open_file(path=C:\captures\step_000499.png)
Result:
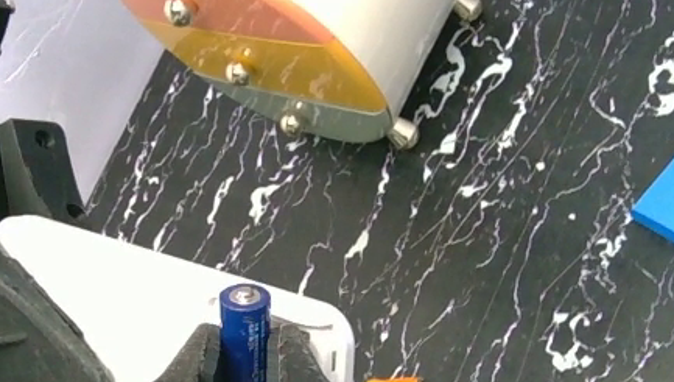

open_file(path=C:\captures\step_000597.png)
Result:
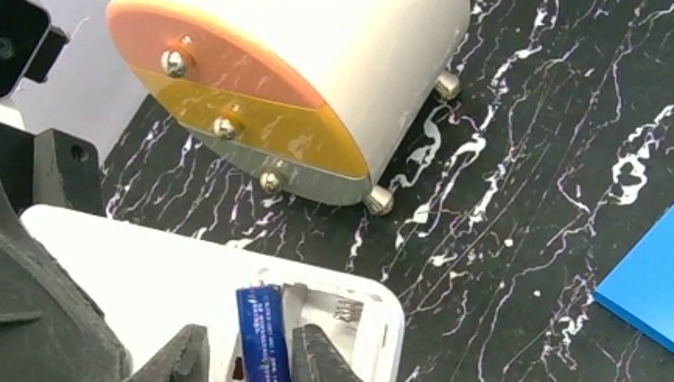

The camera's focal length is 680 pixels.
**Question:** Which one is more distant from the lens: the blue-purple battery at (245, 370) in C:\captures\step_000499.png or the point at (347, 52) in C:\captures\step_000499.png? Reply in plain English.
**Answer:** The point at (347, 52) in C:\captures\step_000499.png is further away.

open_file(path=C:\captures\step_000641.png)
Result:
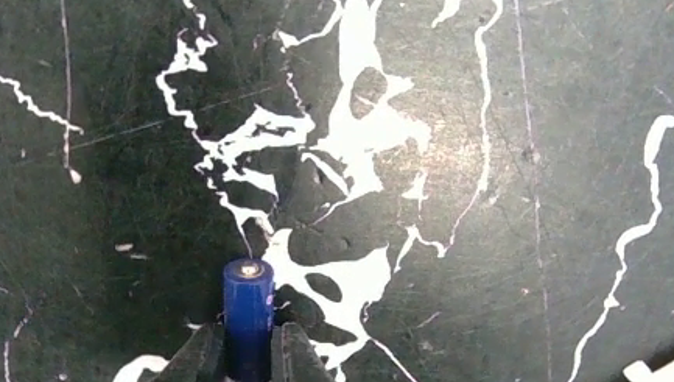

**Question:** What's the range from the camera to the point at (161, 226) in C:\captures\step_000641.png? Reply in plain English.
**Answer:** It's 135 mm away.

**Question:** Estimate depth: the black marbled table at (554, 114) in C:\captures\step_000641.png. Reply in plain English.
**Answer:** The camera is 134 mm from the black marbled table at (554, 114) in C:\captures\step_000641.png.

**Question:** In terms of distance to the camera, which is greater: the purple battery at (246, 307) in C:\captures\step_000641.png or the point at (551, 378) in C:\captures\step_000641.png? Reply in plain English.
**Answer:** It's the point at (551, 378) in C:\captures\step_000641.png.

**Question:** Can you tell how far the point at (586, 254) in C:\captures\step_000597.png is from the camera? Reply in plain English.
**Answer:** Looks like 505 mm.

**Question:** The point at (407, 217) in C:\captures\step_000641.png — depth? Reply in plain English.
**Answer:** Its depth is about 140 mm.

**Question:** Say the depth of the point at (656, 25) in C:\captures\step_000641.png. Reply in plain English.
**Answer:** Roughly 129 mm.

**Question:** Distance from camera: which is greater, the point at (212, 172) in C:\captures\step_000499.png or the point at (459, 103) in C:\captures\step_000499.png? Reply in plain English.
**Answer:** the point at (212, 172) in C:\captures\step_000499.png

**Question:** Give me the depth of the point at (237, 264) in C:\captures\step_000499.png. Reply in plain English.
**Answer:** 629 mm from the camera.

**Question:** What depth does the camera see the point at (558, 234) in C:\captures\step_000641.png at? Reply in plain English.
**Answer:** 146 mm, roughly.

